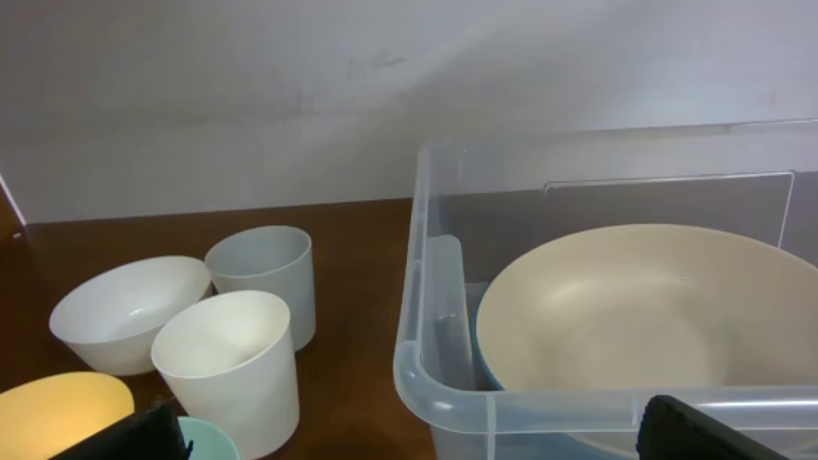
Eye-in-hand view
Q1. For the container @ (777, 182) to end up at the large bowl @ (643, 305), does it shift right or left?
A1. Left

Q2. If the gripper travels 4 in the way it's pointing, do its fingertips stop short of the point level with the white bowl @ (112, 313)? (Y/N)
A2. Y

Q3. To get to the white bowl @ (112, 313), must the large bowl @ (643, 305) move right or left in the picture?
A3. Left

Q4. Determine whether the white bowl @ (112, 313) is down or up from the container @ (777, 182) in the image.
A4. Down

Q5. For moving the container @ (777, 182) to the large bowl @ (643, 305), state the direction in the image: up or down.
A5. Down

